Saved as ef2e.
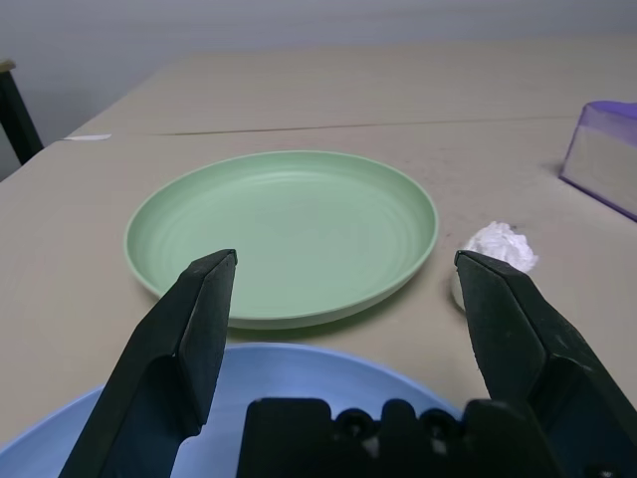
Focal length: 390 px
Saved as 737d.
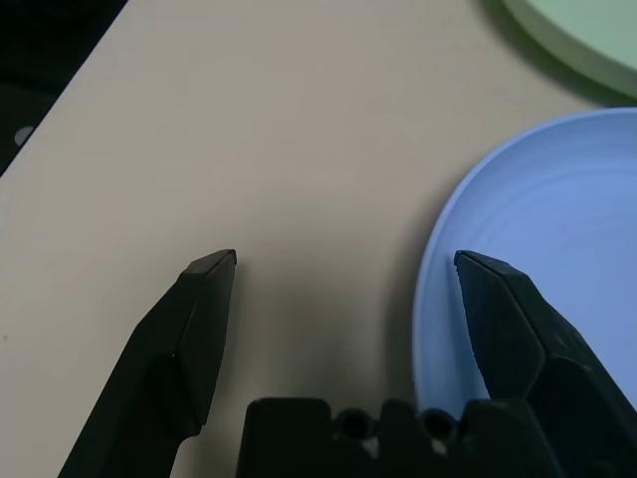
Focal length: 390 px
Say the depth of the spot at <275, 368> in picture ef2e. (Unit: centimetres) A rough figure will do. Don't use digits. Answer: Sixteen centimetres.
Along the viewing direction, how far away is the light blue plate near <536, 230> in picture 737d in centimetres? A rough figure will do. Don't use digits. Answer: Fifteen centimetres.
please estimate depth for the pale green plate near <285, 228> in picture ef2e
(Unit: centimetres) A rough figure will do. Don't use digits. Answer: Twenty-seven centimetres.
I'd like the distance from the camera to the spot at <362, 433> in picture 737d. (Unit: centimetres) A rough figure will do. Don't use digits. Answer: Six centimetres.
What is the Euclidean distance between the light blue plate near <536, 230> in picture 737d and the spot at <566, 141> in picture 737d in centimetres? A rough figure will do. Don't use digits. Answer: Four centimetres.
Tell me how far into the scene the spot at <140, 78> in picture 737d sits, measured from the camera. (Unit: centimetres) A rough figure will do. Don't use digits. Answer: Eighteen centimetres.
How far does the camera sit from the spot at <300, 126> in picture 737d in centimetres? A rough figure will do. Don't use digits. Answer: Eighteen centimetres.
